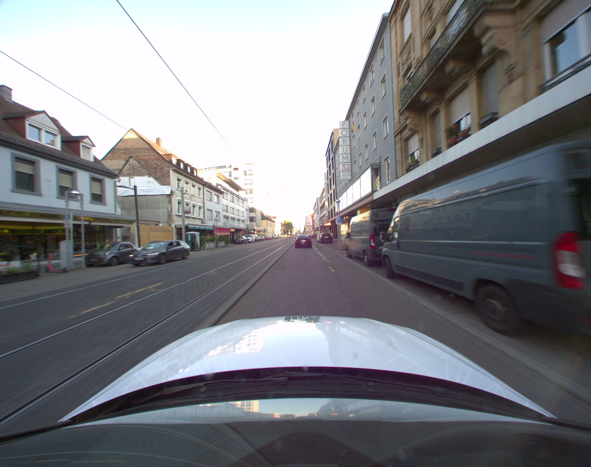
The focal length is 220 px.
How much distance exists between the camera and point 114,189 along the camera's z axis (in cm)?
1942

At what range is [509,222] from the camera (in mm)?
2900

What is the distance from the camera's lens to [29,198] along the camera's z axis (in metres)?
13.3

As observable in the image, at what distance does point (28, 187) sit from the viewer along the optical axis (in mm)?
16335

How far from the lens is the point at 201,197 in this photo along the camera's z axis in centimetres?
3623

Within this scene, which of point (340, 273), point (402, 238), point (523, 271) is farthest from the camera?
point (340, 273)

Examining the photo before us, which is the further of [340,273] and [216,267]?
[216,267]

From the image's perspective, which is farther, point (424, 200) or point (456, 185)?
point (424, 200)

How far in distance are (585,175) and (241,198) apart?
2429 inches

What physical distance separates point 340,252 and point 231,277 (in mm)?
10471

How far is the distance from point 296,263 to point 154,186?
25.7m

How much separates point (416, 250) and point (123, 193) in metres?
33.8

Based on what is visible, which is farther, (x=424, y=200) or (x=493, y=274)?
(x=424, y=200)

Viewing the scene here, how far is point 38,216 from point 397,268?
18412 mm

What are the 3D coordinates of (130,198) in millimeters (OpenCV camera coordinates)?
(-21175, -4137, 27661)

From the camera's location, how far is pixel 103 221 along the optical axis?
16.3 meters

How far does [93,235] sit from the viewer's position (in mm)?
17987

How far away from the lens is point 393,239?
662 centimetres

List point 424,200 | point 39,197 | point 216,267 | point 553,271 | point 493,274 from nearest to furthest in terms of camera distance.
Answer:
point 553,271 → point 493,274 → point 424,200 → point 216,267 → point 39,197

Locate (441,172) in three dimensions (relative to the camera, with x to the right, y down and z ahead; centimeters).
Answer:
(555, -231, 864)

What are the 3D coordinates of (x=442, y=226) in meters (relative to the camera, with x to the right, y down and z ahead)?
(2.78, -0.12, 4.31)

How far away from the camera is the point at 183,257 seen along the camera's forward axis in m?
16.3

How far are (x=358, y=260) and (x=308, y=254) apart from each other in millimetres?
5115
